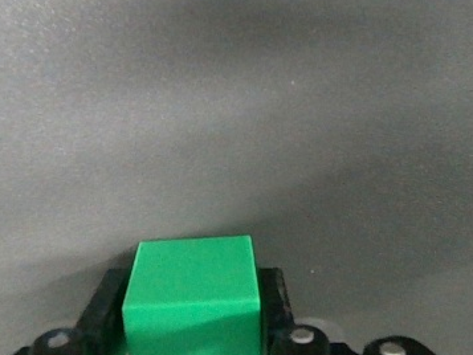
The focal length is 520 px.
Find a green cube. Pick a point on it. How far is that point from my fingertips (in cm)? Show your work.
Where the fingertips would meet: at (195, 320), depth ≈ 16.4 cm
Green cube: at (194, 326), depth ≈ 13.2 cm
Ahead = object depth - fingertip depth = 13.2 - 16.4 = -3.2 cm
Right of the fingertips ≈ 0.2 cm
Down from the fingertips ≈ -1.1 cm
Total distance = √(ahead² + right² + down²) = √((-3.2)² + 0.2² + (-1.1)²) = 3.4 cm
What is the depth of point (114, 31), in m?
0.14
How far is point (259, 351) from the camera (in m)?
0.13
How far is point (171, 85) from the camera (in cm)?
14.6
